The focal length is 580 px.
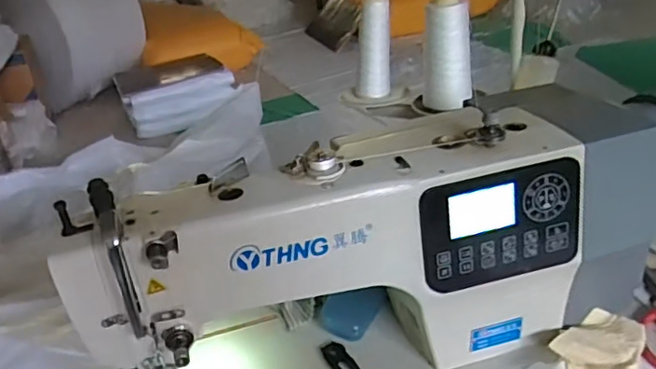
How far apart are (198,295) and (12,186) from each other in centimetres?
189.1

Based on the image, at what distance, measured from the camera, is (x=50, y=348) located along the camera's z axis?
60.4 centimetres

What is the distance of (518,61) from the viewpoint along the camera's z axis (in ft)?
2.859

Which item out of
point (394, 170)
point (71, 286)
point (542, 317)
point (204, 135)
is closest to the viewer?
point (71, 286)

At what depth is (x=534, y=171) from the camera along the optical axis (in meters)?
0.514

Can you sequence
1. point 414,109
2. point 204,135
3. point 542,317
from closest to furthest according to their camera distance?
point 542,317, point 414,109, point 204,135

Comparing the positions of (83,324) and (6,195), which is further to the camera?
(6,195)

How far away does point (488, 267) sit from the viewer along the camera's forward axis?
537 millimetres

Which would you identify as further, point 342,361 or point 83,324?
point 342,361

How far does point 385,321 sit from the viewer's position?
0.657 metres

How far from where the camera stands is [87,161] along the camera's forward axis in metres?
2.186

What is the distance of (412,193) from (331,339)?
9.07 inches

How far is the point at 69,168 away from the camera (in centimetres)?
219.0

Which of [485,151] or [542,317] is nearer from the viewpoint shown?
[485,151]

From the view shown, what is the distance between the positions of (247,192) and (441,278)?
189mm

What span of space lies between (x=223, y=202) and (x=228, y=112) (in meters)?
1.614

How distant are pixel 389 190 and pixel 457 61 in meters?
0.464

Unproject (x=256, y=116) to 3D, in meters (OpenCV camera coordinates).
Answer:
(-0.266, -0.249, 2.145)

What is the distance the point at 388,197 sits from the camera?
0.491m

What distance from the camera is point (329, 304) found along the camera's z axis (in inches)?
25.86

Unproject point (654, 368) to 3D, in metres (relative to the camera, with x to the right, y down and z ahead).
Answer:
(0.315, 0.178, 0.581)

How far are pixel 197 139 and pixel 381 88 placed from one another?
1.054 meters

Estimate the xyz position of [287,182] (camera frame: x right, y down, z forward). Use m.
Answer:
(-0.035, -0.002, 0.500)
